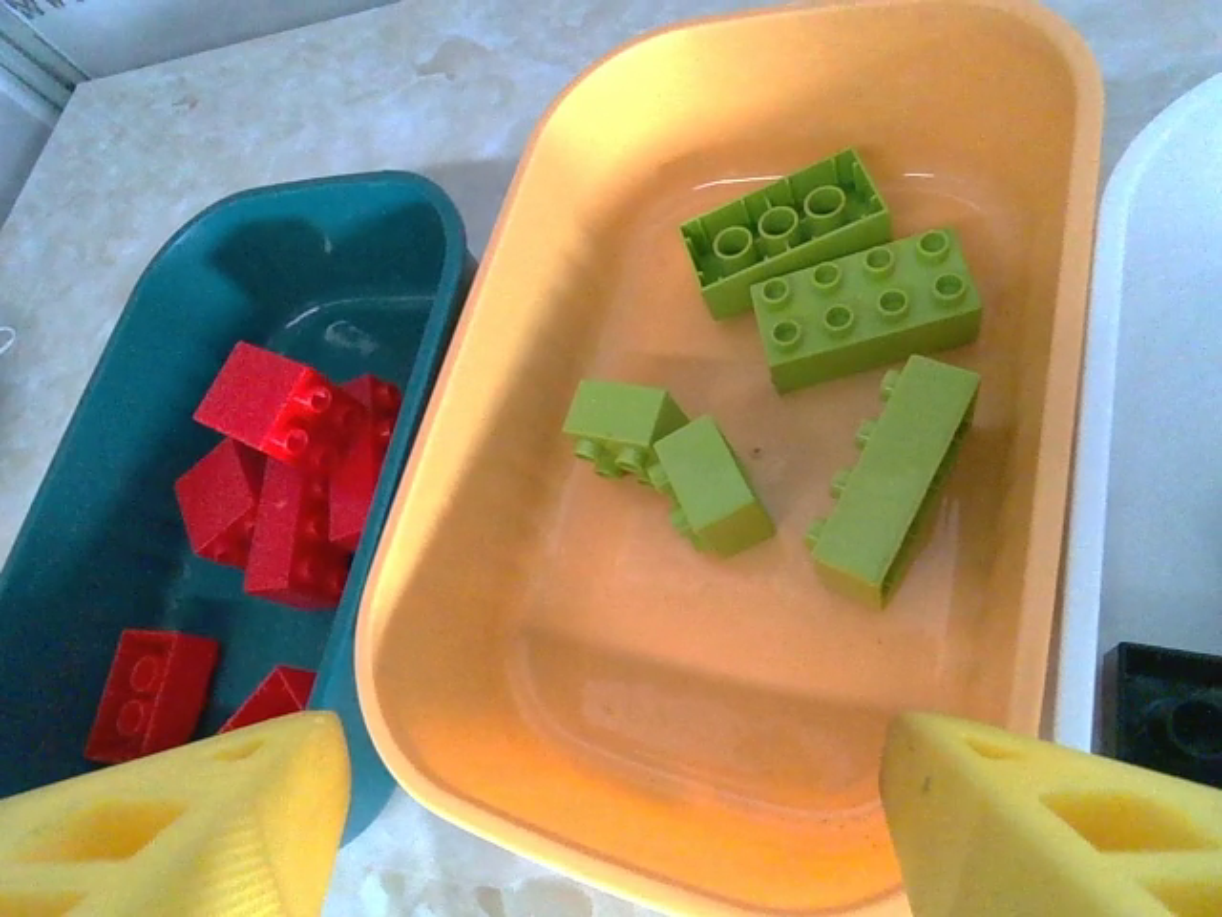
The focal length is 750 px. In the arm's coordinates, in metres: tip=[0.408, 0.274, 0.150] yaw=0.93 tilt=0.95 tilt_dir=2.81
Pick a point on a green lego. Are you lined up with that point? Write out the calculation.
Green lego: at (842, 316)
Going straight down, the gripper lands at: (805, 782)
Offset right in the picture: about 0.031 m
Offset up in the picture: about 0.131 m
Picture right, in the arm's axes = (cos(yaw), sin(yaw)) = (cos(0.93), sin(0.93)) = (0.598, 0.802)
Picture up, in the arm's axes = (-sin(yaw), cos(yaw)) = (-0.802, 0.598)
Move = offset right * picture right + offset up * picture up = 0.031 * (0.598, 0.802) + 0.131 * (-0.802, 0.598) = (-0.087, 0.103) m
New position = tip + move = (0.408, 0.274) + (-0.087, 0.103) = (0.321, 0.377) m
Distance to move = sqrt((-0.087)^2 + 0.103^2) = 0.135 m
Lined up (within 0.02 m)? 0.135 >= 0.02, so no
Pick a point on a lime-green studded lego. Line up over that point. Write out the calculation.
Lime-green studded lego: at (825, 211)
Going straight down, the gripper lands at: (805, 782)
Offset right in the picture: about 0.031 m
Offset up in the picture: about 0.176 m
Picture right, in the arm's axes = (cos(yaw), sin(yaw)) = (cos(0.93), sin(0.93)) = (0.598, 0.802)
Picture up, in the arm's axes = (-sin(yaw), cos(yaw)) = (-0.802, 0.598)
Move = offset right * picture right + offset up * picture up = 0.031 * (0.598, 0.802) + 0.176 * (-0.802, 0.598) = (-0.123, 0.130) m
New position = tip + move = (0.408, 0.274) + (-0.123, 0.130) = (0.285, 0.404) m
Distance to move = sqrt((-0.123)^2 + 0.130^2) = 0.179 m
Lined up already (within 0.02 m)? 0.179 >= 0.02, so no
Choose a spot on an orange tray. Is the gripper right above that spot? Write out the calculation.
Orange tray: at (642, 711)
Going straight down, the gripper lands at: (805, 782)
Offset right in the picture: about -0.046 m
Offset up in the picture: about 0.022 m
Picture right, in the arm's axes = (cos(yaw), sin(yaw)) = (cos(0.93), sin(0.93)) = (0.598, 0.802)
Picture up, in the arm's axes = (-sin(yaw), cos(yaw)) = (-0.802, 0.598)
Move = offset right * picture right + offset up * picture up = -0.046 * (0.598, 0.802) + 0.022 * (-0.802, 0.598) = (-0.045, -0.024) m
New position = tip + move = (0.408, 0.274) + (-0.045, -0.024) = (0.363, 0.250) m
Distance to move = sqrt((-0.045)^2 + (-0.024)^2) = 0.051 m
Lined up (within 0.02 m)? 0.051 >= 0.02, so no
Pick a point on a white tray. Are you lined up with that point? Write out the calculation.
White tray: at (1142, 564)
Going straight down, the gripper lands at: (805, 782)
Offset right in the picture: about 0.093 m
Offset up in the picture: about 0.051 m
Picture right, in the arm's axes = (cos(yaw), sin(yaw)) = (cos(0.93), sin(0.93)) = (0.598, 0.802)
Picture up, in the arm's axes = (-sin(yaw), cos(yaw)) = (-0.802, 0.598)
Move = offset right * picture right + offset up * picture up = 0.093 * (0.598, 0.802) + 0.051 * (-0.802, 0.598) = (0.015, 0.105) m
New position = tip + move = (0.408, 0.274) + (0.015, 0.105) = (0.423, 0.379) m
Distance to move = sqrt(0.015^2 + 0.105^2) = 0.106 m
Lined up (within 0.02 m)? 0.106 >= 0.02, so no
